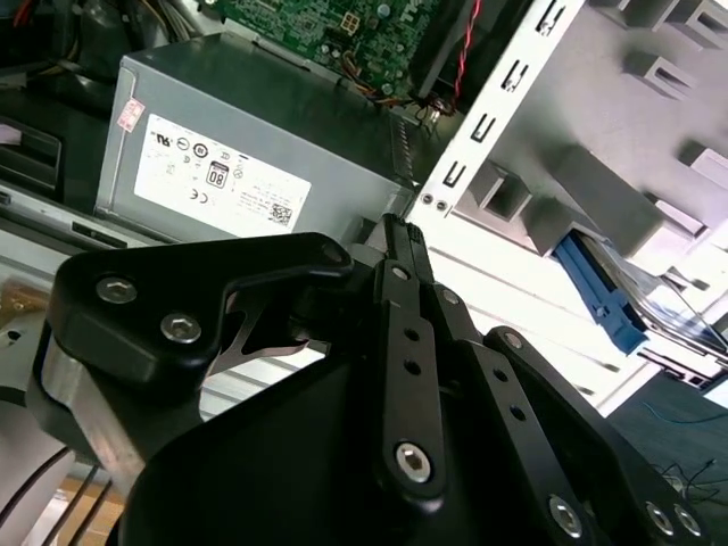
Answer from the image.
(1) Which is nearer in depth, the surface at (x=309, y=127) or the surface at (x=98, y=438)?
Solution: The surface at (x=98, y=438).
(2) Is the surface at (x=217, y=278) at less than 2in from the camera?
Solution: No.
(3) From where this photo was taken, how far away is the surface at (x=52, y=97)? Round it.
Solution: Approx. 13in.
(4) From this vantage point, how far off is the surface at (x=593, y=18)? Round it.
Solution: Approx. 12in.
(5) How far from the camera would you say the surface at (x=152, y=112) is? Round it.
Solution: Approx. 8in.
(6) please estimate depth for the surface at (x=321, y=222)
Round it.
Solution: Approx. 9in.
